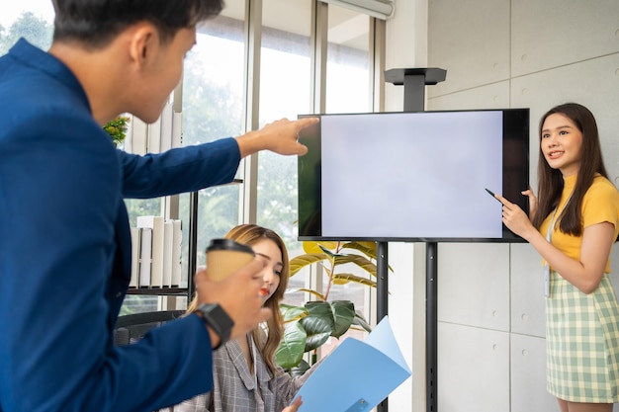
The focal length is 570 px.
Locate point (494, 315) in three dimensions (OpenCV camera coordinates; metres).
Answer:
(1.12, 0.66, 3.48)

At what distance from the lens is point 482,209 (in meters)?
2.52

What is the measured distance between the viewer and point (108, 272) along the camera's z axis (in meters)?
0.69

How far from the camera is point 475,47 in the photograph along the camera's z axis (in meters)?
3.68

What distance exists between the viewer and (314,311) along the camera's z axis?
2811 mm

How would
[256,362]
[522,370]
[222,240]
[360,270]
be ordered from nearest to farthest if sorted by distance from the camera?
[222,240] < [256,362] < [522,370] < [360,270]

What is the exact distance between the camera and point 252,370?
6.11ft

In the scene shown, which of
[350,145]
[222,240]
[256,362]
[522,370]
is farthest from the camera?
[522,370]

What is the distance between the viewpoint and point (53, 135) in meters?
0.61

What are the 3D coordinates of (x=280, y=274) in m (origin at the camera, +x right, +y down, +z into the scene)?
(-0.10, 0.24, 2.04)

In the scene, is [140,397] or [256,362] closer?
[140,397]

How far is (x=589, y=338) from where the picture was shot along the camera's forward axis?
2338 mm

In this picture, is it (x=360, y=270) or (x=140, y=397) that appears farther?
(x=360, y=270)

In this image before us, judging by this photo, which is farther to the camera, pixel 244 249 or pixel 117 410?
pixel 244 249

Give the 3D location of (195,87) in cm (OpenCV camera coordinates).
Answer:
(-68, -70, 340)

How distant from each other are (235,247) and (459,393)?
3294mm

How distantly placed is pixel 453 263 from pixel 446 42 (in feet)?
4.86

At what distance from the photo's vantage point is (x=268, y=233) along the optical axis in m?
2.00

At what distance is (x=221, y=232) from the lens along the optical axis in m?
3.53

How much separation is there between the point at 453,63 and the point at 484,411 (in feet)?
7.29

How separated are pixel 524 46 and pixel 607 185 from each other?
128 centimetres

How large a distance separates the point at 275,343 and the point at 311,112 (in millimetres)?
2288

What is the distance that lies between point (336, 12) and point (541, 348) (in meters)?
2.62
